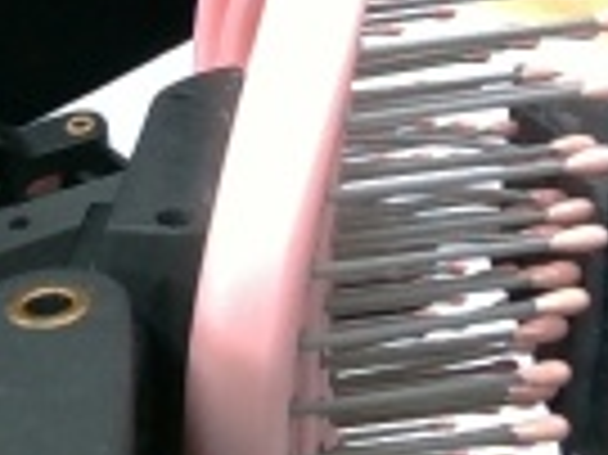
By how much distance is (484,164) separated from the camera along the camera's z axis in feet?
0.302

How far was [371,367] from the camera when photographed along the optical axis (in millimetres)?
93

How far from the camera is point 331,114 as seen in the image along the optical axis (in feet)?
0.249

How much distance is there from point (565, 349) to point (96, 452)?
0.049m

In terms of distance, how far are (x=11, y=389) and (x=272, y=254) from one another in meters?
0.020

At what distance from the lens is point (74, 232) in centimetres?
15.7

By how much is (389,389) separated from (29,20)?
123.9 centimetres

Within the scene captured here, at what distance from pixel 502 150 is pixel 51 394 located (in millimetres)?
49

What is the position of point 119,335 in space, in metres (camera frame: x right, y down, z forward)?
(-0.013, 0.007, 0.070)

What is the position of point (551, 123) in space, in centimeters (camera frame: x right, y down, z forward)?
(2.5, -1.1, 9.9)

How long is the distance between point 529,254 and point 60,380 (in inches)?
1.70

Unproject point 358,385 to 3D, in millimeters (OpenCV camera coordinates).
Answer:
(5, 14, 93)

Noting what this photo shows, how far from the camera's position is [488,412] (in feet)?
0.299

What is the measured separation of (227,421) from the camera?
73mm

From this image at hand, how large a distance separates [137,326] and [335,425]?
0.025 metres

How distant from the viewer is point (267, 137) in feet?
0.246

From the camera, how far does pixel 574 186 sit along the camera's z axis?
9.3cm

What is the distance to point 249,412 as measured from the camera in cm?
7.2
